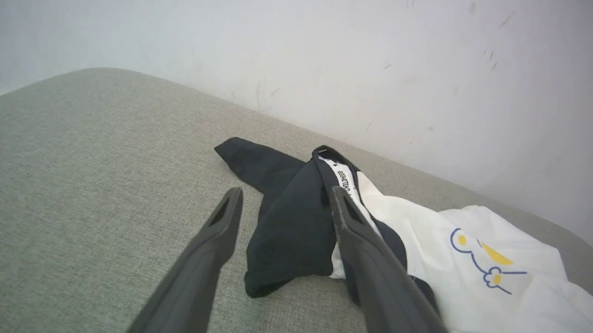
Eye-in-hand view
Q: How much distance separates the camera from the surface at (142,251)? Answer in cm. Return JSON.
A: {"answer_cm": 16.8}
Q: For the surface at (250,279) and the surface at (104,73), whose distance to the camera is larger? Return JSON.
A: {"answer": "surface at (104,73)"}
Q: Is it the surface at (58,215) or the surface at (382,108) that's farther from the camera? Return JSON.
A: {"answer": "surface at (382,108)"}
Q: What's the distance to the surface at (407,42) from the camera position? Answer in cm. Return JSON.
A: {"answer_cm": 41.4}
Q: Give an estimate of the distance between the surface at (407,42) and the surface at (142,251). Answer in cm. Return JSON.
A: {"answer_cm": 49.8}
Q: What's the distance from my viewpoint to the surface at (517,48)? Answer in cm. Return JSON.
A: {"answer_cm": 38.4}
Q: What is the Euclidean distance between the surface at (517,48) and the surface at (104,73)? Answer in cm. Return JSON.
A: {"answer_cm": 71.9}
